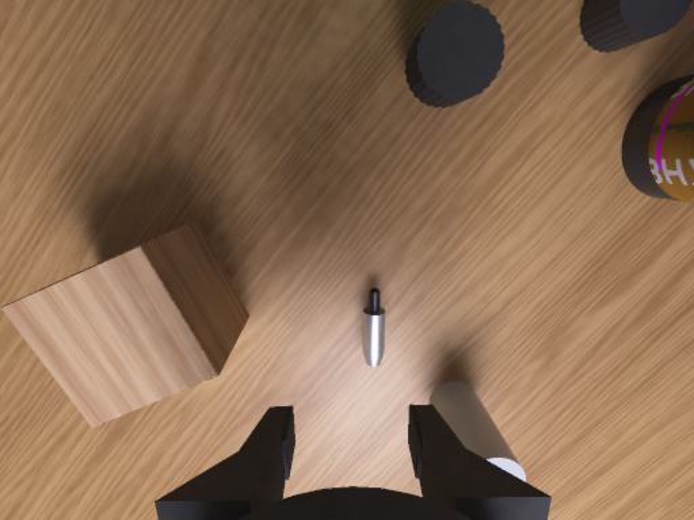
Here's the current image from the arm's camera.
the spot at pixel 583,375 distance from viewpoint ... 197 millimeters.
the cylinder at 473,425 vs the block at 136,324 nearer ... The block.
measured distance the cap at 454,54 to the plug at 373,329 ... 118 millimeters.
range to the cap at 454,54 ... 131 millimeters.
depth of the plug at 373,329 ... 172 millimeters.
